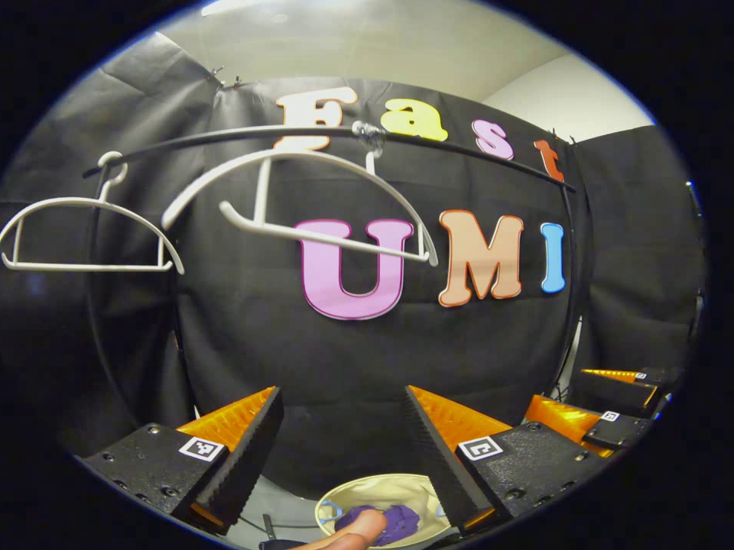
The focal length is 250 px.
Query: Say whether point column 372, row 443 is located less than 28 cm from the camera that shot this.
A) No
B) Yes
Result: A
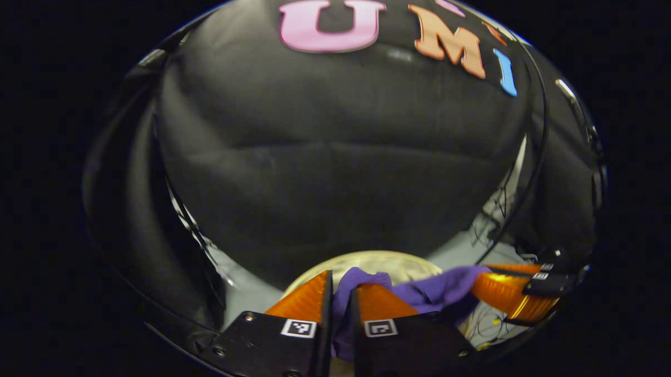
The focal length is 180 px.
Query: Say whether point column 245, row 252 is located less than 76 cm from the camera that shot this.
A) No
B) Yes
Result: B
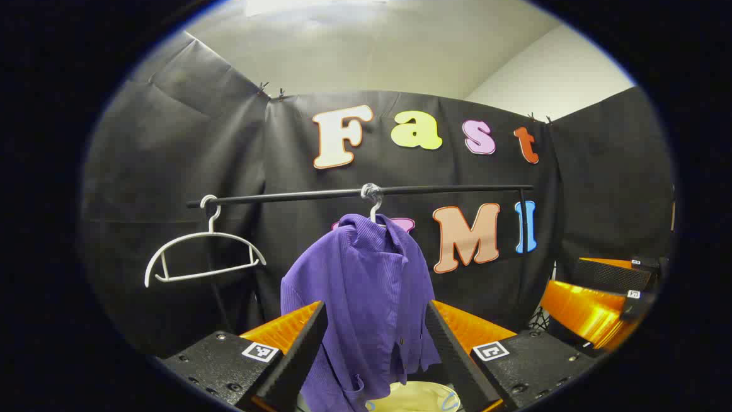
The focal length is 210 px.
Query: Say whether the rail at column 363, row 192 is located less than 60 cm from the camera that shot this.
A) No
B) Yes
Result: B
